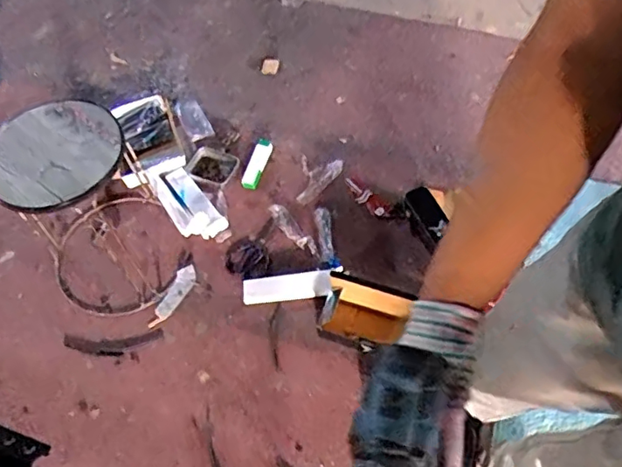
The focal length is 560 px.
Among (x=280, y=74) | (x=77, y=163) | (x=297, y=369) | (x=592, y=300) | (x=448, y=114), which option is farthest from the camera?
(x=280, y=74)

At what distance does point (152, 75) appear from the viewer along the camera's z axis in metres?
2.109

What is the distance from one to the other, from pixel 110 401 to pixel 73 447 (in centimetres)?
12.7

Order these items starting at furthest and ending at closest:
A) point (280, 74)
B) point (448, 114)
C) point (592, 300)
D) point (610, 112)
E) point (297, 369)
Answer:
point (280, 74) → point (448, 114) → point (297, 369) → point (592, 300) → point (610, 112)

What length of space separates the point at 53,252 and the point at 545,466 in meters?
1.344

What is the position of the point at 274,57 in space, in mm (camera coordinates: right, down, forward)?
(-135, -656, 2082)

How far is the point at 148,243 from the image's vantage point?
157.0 cm

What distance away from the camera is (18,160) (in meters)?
1.154

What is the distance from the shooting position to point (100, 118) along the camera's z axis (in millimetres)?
1239

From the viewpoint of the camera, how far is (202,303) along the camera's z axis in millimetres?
1513

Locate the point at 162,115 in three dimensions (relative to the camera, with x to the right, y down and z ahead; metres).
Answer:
(-0.504, -0.401, 1.891)

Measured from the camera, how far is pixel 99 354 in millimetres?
1451

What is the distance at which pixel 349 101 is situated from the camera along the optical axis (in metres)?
1.916

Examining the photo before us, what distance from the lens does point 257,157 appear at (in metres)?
1.786

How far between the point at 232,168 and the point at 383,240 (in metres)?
0.539

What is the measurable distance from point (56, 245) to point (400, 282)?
990mm

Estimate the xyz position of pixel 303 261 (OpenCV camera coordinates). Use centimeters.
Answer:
(-2.0, 7.5, 152.2)

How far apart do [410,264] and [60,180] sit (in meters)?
0.917

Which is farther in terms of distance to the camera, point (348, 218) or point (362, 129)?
point (362, 129)

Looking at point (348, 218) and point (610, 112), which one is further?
point (348, 218)

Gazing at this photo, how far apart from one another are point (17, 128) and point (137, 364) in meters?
0.634

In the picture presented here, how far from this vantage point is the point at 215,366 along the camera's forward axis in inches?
54.08

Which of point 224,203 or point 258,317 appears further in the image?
point 224,203
